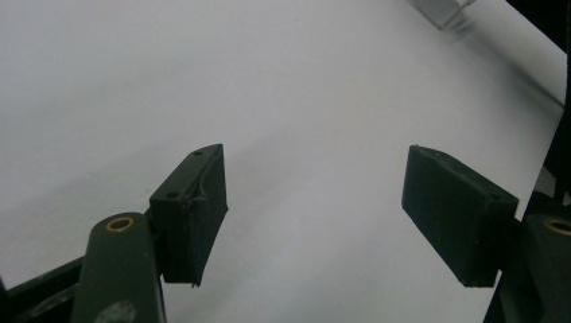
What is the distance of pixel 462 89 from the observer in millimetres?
296

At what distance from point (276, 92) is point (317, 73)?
44 mm

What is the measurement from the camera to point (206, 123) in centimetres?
17.6

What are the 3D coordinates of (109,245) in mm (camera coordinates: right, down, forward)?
(-36, 17, 60)

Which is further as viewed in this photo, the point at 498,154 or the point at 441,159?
the point at 498,154

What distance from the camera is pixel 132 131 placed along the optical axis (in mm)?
158

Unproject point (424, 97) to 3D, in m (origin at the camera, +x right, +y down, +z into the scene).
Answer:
(0.127, -0.059, 0.266)

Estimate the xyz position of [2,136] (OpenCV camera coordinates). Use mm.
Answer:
(-132, -12, 135)

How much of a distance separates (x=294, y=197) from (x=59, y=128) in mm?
127

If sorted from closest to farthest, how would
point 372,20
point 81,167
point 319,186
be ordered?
point 81,167 < point 319,186 < point 372,20

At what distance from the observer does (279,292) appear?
148 millimetres

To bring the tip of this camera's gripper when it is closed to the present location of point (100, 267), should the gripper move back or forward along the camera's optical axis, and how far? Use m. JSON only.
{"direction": "back", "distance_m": 0.058}

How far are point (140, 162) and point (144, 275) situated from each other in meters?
0.114

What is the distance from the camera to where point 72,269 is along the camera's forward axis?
0.061 meters

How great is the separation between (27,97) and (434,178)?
189 millimetres

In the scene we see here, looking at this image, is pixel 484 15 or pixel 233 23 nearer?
pixel 233 23

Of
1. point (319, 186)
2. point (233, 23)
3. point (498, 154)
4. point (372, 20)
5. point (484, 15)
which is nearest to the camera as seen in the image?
point (319, 186)

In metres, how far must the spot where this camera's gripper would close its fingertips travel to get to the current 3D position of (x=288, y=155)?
0.075

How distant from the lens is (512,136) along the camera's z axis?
0.953 feet

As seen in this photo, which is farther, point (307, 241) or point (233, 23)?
point (233, 23)

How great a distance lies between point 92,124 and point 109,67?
0.130 feet

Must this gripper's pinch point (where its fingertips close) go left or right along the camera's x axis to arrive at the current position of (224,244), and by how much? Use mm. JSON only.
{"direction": "left", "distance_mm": 41}

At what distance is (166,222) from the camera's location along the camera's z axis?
0.227ft

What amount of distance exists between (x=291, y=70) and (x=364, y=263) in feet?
0.472

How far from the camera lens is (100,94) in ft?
0.525

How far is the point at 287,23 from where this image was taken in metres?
0.244

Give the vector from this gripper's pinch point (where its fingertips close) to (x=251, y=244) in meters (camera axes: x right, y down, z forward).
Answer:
(-0.028, 0.041, 0.042)
